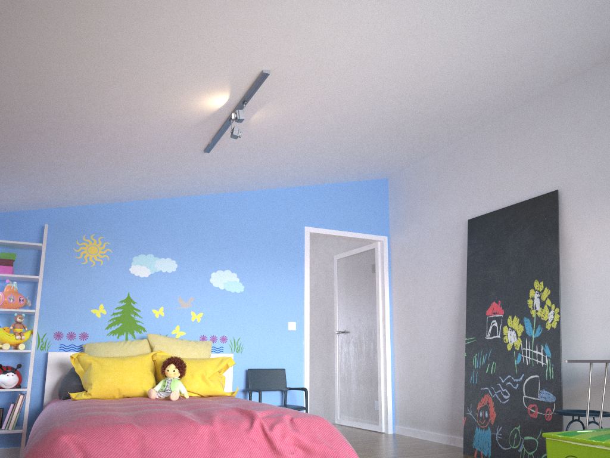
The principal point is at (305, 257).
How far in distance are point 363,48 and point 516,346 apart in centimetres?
255

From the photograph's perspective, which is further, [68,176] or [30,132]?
[68,176]

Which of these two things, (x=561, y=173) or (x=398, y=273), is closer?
(x=561, y=173)

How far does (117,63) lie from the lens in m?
2.42

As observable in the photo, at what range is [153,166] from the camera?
13.0ft

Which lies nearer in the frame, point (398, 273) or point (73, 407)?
point (73, 407)

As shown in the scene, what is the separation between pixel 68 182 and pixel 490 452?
3812 millimetres

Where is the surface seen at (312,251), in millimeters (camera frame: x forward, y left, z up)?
(7784, -110, 99)

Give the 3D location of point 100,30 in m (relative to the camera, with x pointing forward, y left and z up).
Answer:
(2.14, 0.83, 0.92)

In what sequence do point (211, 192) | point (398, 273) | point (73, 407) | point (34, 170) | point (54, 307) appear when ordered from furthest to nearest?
1. point (398, 273)
2. point (211, 192)
3. point (54, 307)
4. point (34, 170)
5. point (73, 407)

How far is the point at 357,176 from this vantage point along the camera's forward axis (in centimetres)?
571

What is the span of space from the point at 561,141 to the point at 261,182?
2.62 m

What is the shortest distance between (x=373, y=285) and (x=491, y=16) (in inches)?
143

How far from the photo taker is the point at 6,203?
411 centimetres

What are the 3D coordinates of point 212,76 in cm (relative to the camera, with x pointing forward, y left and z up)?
(274, 48, 94)

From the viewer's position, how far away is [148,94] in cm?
279

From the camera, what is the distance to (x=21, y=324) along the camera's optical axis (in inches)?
161

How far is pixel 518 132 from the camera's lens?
14.4 ft

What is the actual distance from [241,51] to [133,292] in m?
2.78

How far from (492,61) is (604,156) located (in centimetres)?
111

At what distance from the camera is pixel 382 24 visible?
2567 mm

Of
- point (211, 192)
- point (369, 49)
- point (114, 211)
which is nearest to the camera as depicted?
point (369, 49)

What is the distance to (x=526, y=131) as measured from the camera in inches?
170
